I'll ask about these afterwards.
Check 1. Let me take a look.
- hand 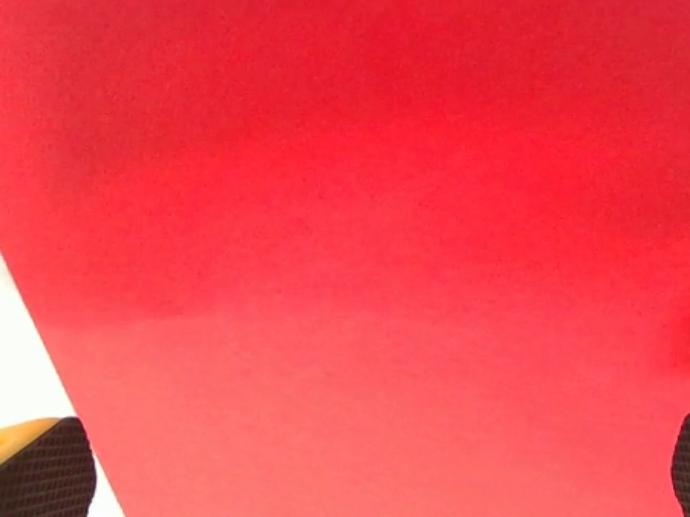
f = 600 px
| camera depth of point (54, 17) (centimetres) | 8.7 |
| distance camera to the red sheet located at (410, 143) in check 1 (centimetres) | 8.9 |
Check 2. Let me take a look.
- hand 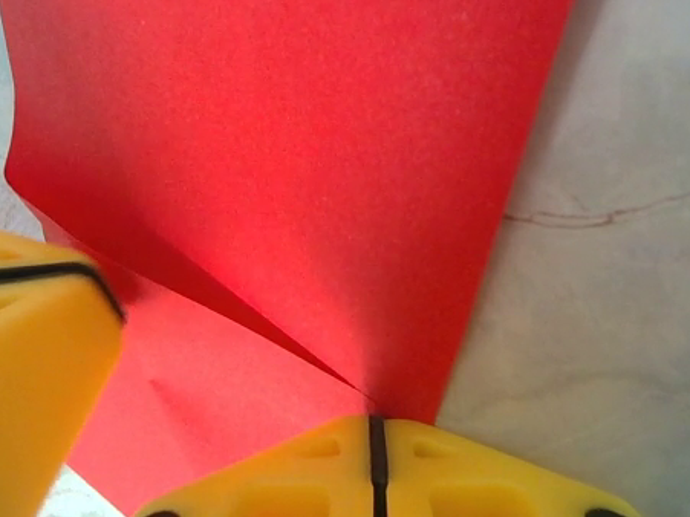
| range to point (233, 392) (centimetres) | 11.5 |
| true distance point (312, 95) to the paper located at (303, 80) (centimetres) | 0.2 |
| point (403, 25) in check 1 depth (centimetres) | 8.0 |
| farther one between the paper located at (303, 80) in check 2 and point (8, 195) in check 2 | point (8, 195) in check 2 |
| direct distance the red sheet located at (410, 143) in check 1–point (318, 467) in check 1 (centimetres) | 7.2 |
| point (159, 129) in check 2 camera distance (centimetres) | 9.2 |
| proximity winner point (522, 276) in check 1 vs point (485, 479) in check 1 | point (522, 276) in check 1 |
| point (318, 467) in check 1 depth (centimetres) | 12.7 |
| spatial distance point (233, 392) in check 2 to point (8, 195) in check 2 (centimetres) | 7.1 |
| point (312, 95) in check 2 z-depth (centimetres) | 7.0 |
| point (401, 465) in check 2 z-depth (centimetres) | 7.3 |
